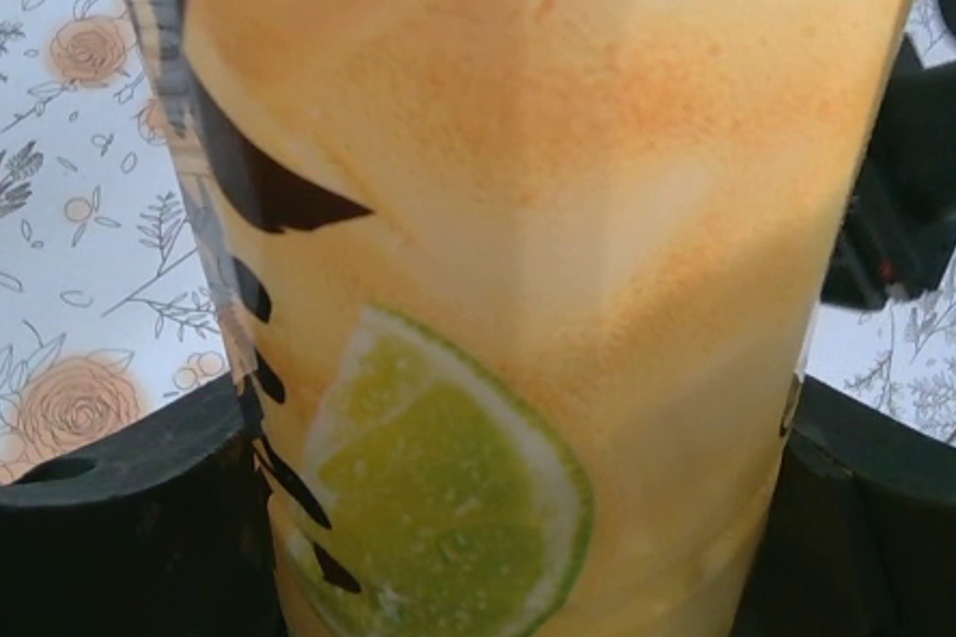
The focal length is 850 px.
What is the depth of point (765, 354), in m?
0.072
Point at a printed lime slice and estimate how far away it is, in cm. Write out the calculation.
Pixel: (453, 496)
Opposite edges: (306, 447), (571, 580)
Size in pixels = √((571 − 306)² + (580 − 447)²) = 297 px
Physical size ≈ 2.6 cm
Depth = focal length × physical size / size in pixels = 850 × 2.6 / 297 = 7.4 cm
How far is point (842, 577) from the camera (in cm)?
7.0
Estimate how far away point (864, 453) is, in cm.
8.0
